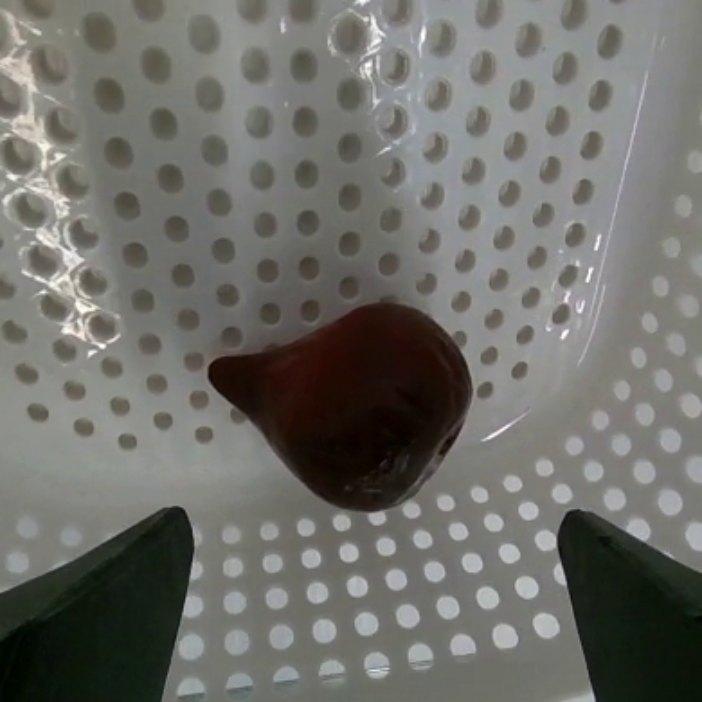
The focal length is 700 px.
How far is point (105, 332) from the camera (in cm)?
17.9
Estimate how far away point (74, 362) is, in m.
0.181
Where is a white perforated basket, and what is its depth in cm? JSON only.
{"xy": [81, 202], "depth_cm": 16.1}
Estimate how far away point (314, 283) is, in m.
0.184
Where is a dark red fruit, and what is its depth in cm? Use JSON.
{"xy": [360, 404], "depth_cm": 17.2}
